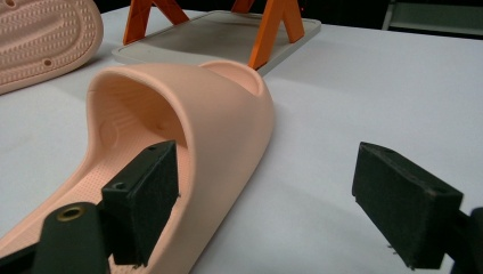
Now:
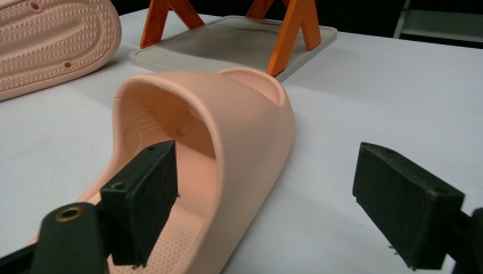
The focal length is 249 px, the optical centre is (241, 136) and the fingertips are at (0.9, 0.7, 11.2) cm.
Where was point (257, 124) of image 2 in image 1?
[233, 114]
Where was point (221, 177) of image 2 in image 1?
[193, 166]
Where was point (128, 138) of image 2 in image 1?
[103, 133]
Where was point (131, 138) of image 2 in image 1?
[107, 133]
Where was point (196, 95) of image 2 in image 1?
[166, 85]
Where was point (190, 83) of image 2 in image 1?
[163, 75]
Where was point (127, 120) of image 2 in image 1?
[101, 114]
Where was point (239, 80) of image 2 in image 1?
[217, 72]
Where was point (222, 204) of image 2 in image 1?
[196, 193]
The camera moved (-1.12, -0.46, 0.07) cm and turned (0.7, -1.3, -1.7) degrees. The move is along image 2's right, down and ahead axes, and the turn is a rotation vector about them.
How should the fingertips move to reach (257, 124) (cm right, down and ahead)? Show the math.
Same point in image 1: (233, 114)
Lens distortion: small
Without the rotation = (233, 114) rotated by (-0.7, 1.3, 1.7) degrees = (239, 117)
Shift in x = 239 - 257 = -18 px
Pixels from centre = 239 - 241 = -2 px
Depth = (focal length * move right - pixels from centre * move ahead) / shift = (249 * (-1.12) - (-2) * 0.07) / (-18) = (-278.88 - (-0.14)) / (-18) = -278.74 / (-18) = 15.5 cm
Right of the camera = (x - centre x) * depth / focal length = (257 - 241) * 15.5 / 249 = 1.0 cm
Down from the camera = (y - centre y) * depth / focal length = (124 - 136) * 15.5 / 249 = -0.7 cm
Offset = (right, down, depth) - fingertips = (1.0, -0.7, 15.5) - (0.9, 0.7, 11.2) = (0.1, -1.4, 4.3) cm
Between the fingers? no
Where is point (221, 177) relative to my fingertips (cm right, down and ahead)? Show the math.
Same point in image 1: (193, 166)
Lens distortion: small
Without the rotation = (193, 166) rotated by (-0.7, 1.3, 1.7) degrees = (198, 168)
Shift in x = 198 - 221 = -23 px
Pixels from centre = 198 - 241 = -43 px
Depth = (focal length * move right - pixels from centre * move ahead) / shift = (249 * (-1.12) - (-43) * 0.07) / (-23) = (-278.88 - (-3.01)) / (-23) = -275.87 / (-23) = 12.0 cm
Right of the camera = (x - centre x) * depth / focal length = (221 - 241) * 12.0 / 249 = -1.0 cm
Down from the camera = (y - centre y) * depth / focal length = (177 - 136) * 12.0 / 249 = 2.0 cm
Offset = (right, down, depth) - fingertips = (-1.0, 2.0, 12.0) - (0.9, 0.7, 11.2) = (-1.9, 1.3, 0.8) cm
Between the fingers? maybe
